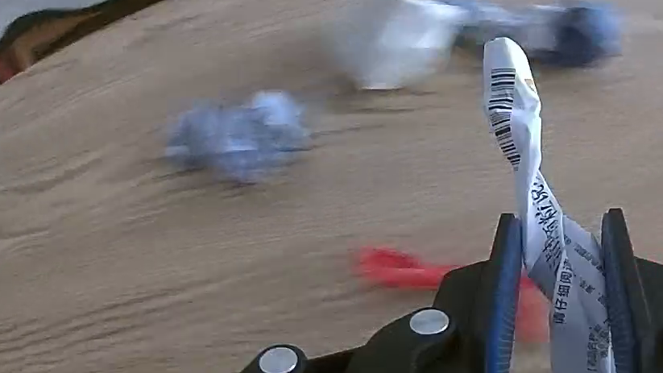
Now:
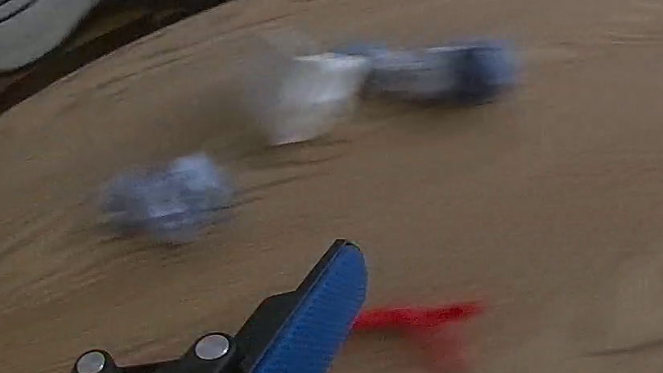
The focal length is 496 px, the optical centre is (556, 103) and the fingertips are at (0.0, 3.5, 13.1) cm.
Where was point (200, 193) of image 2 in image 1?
[276, 132]
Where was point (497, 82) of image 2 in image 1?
[600, 44]
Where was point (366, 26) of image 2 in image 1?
out of view
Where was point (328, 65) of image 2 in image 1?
[430, 10]
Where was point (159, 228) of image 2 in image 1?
[227, 164]
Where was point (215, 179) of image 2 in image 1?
[295, 119]
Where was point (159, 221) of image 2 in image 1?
[229, 157]
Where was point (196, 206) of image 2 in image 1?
[270, 145]
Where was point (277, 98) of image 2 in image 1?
[373, 40]
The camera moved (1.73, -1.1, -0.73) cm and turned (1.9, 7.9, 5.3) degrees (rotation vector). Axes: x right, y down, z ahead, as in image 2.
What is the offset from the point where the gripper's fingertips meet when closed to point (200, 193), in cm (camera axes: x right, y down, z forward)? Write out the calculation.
Same point in image 1: (276, 132)
Lens distortion: too large to triangulate
Depth by eye ≈ 19.3 cm
Right of the camera ≈ -17.4 cm
Down from the camera ≈ 4.4 cm
From the fingertips = (right, down, depth) - fingertips = (-17.4, 4.4, 19.3) - (0.0, 3.5, 13.1) = (-17.4, 0.9, 6.2) cm
Would closing now pinch that exact spot? no
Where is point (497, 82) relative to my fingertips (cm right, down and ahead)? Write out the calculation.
Same point in image 1: (600, 44)
Lens distortion: small
Without the rotation = (600, 44) rotated by (-1.9, -7.9, -5.3) degrees = (527, 60)
Parallax in x = 527 - 497 = 30 px
Pixels from centre = 527 - 556 = -29 px
Depth = (focal length × move right - pixels from centre × move ahead) / parallax = (496 × 1.73 - (-29) × (-0.73)) / 30 = (858.08 - 21.17) / 30 = 836.91 / 30 = 27.9 cm
Right of the camera = (x - centre x) × depth / focal length = (497 - 556) × 27.9 / 496 = -3.3 cm
Down from the camera = (y - centre y) × depth / focal length = (82 - 103) × 27.9 / 496 = -1.2 cm
From the fingertips = (right, down, depth) - fingertips = (-3.3, -1.2, 27.9) - (0.0, 3.5, 13.1) = (-3.3, -4.7, 14.8) cm
Would closing now pinch that exact spot? no
